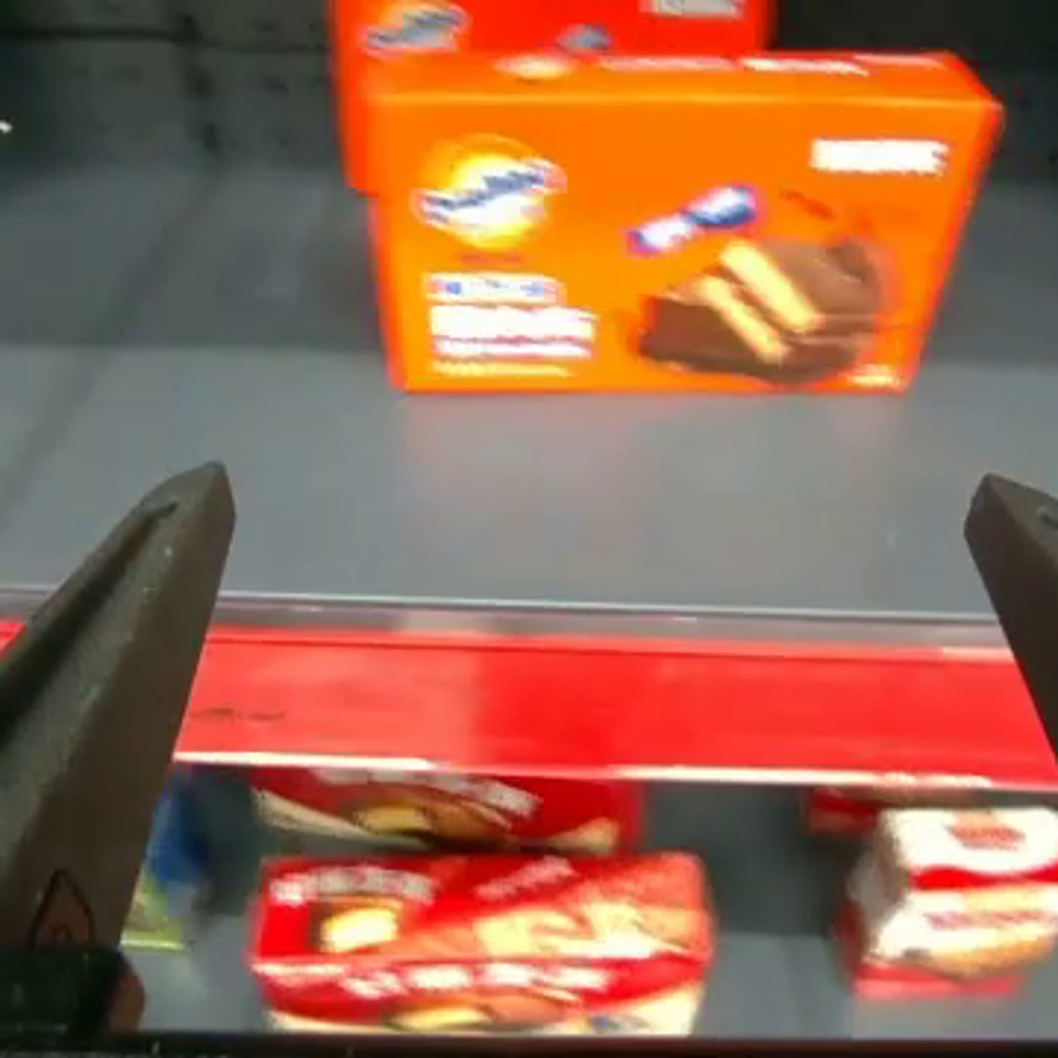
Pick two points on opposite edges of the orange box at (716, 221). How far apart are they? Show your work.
Real span ~ 17.0 cm
Edge pixels: (374, 221), (962, 221)
Apparent span = 962 - 374 = 588 px
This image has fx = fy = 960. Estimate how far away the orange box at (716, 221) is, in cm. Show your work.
Depth = focal length * real span / apparent span = 960 * 17.0 / 588 = 27.8 cm
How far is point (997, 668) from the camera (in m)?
0.245
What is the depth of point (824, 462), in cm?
29.4
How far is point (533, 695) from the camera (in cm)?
25.6
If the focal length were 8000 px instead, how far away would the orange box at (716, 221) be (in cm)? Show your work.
Depth = focal length * real span / apparent span = 8000 * 17.0 / 588 = 231.3 cm
